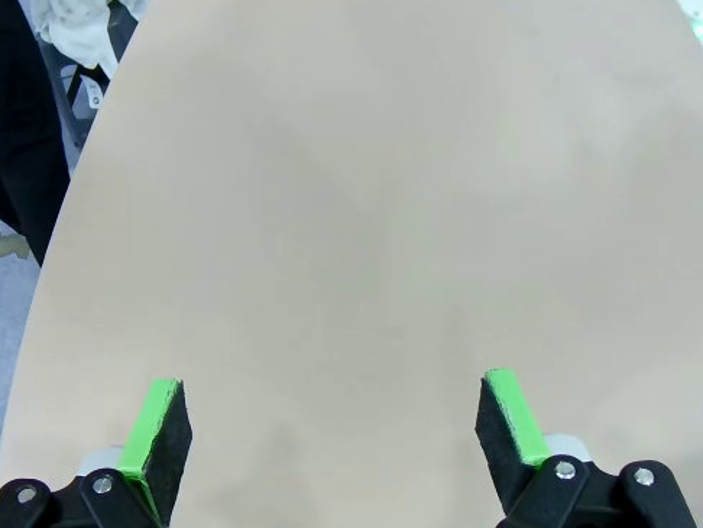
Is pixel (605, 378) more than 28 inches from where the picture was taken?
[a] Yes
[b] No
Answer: b
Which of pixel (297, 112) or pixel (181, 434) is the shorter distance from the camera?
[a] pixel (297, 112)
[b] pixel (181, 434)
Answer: b
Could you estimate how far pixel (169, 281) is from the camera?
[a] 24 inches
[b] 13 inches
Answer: b
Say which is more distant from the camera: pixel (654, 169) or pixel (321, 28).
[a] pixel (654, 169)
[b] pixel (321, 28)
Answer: b
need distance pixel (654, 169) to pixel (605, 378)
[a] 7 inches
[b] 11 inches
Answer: a
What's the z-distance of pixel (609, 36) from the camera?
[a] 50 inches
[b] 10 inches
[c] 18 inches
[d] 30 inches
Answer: c
